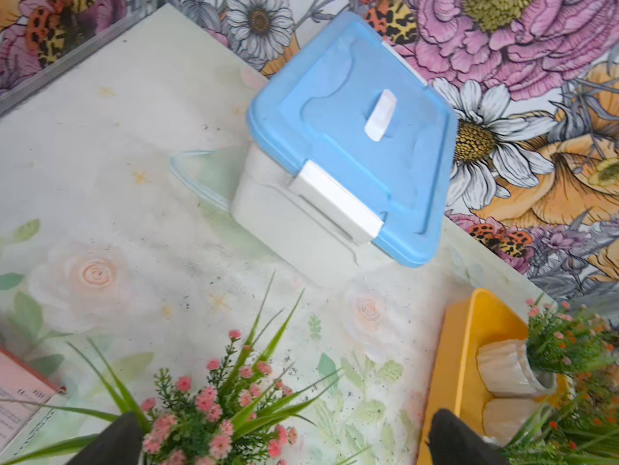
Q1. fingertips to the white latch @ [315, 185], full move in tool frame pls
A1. Move the gripper 2.3 cm right, 2.0 cm up and 21.4 cm forward.

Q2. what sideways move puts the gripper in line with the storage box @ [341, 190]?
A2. Around 5.0 cm right.

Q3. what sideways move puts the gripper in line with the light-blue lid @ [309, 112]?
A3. Around 2.0 cm right.

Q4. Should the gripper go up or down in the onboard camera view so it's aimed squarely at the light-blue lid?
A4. Should be up.

